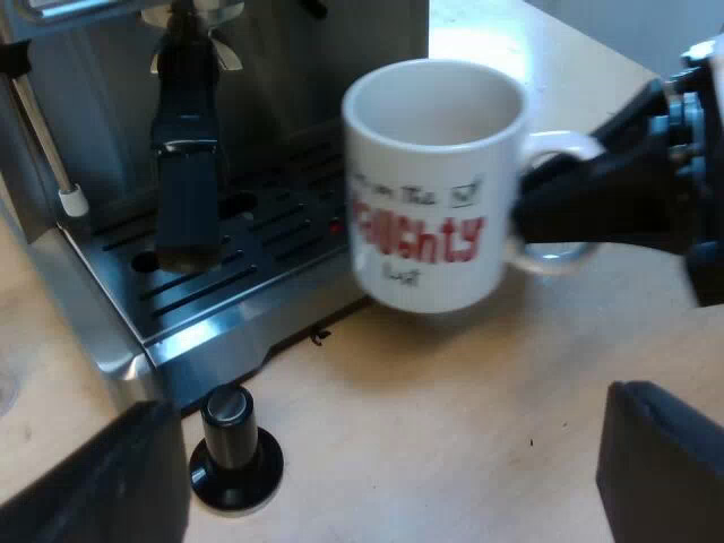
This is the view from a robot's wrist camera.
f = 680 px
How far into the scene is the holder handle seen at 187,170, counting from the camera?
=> Roughly 10 in
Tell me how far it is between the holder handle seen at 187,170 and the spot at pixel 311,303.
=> Roughly 7 in
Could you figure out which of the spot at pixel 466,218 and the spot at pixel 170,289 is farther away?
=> The spot at pixel 170,289
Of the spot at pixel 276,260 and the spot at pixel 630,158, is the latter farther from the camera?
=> No
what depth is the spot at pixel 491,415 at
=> Roughly 16 in
